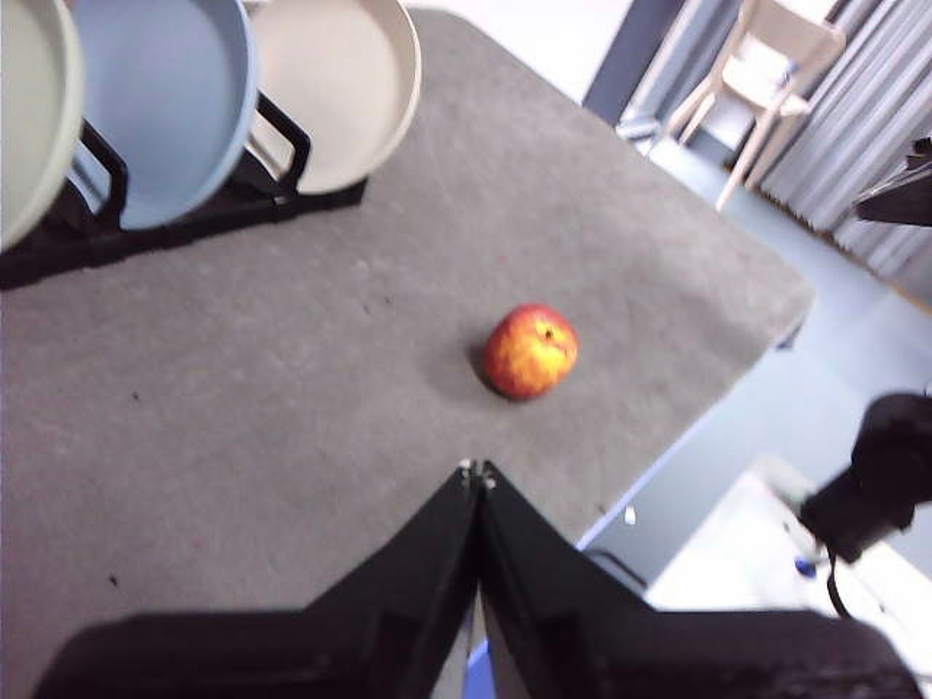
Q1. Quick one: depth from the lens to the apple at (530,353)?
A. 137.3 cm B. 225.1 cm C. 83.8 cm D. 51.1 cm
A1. D

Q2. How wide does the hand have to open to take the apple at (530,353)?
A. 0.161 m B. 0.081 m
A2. B

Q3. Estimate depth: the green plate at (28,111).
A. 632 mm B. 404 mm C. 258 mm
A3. B

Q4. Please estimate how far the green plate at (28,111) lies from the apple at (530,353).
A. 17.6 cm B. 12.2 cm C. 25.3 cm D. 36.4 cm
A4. D

